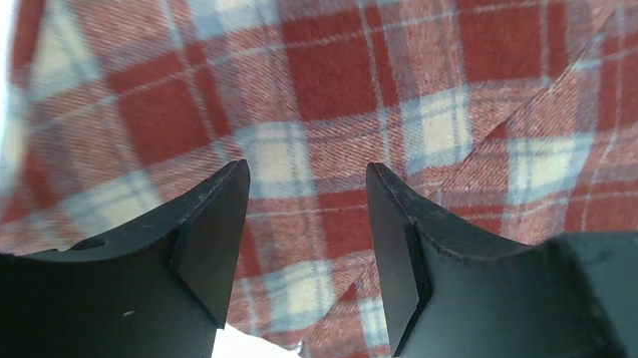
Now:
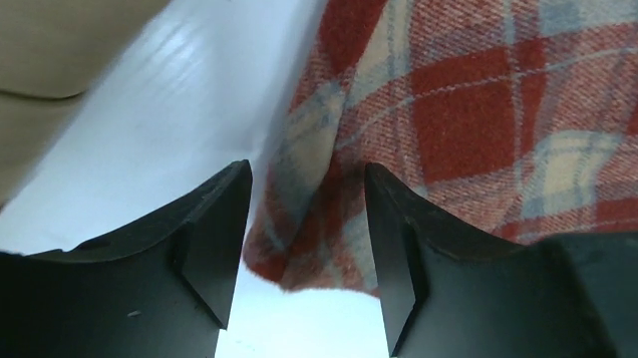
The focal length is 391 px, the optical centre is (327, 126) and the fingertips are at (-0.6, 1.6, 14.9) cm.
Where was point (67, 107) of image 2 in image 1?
out of view
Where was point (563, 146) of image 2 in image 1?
[268, 137]
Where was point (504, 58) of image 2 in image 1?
[176, 59]
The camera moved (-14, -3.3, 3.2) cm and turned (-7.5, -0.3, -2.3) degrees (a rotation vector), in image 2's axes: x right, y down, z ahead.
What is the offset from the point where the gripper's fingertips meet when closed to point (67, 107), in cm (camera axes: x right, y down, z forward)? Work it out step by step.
Same point in image 1: out of view, so can't triangulate
Estimated depth ≈ 13.4 cm
Right of the camera ≈ -9.1 cm
Down from the camera ≈ -0.6 cm
Offset = (right, down, depth) - fingertips = (-9.1, -0.6, 13.4) - (-0.6, 1.6, 14.9) = (-8.5, -2.2, -1.5) cm
Would the fingertips close on that exact spot? no
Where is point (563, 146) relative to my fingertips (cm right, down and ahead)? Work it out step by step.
Same point in image 1: (268, 137)
Lens distortion: small
Corrected for the turn = (268, 137) rotated by (7.5, 0.3, 2.3) degrees = (270, 83)
Parallax in x = 270 - 563 = -293 px
Pixels from centre = 270 - 327 = -57 px
Depth = (focal length × move right - pixels from centre × move ahead) / parallax = (391 × (-14) - (-57) × 3.2) / (-293) = (-5474 - (-182.4)) / (-293) = -5291.6 / (-293) = 18.1 cm
Right of the camera = (x - centre x) × depth / focal length = (563 - 327) × 18.1 / 391 = 10.9 cm
Down from the camera = (y - centre y) × depth / focal length = (146 - 126) × 18.1 / 391 = 0.9 cm
Offset = (right, down, depth) - fingertips = (10.9, 0.9, 18.1) - (-0.6, 1.6, 14.9) = (11.5, -0.7, 3.2) cm
Would the fingertips close on that exact spot? no
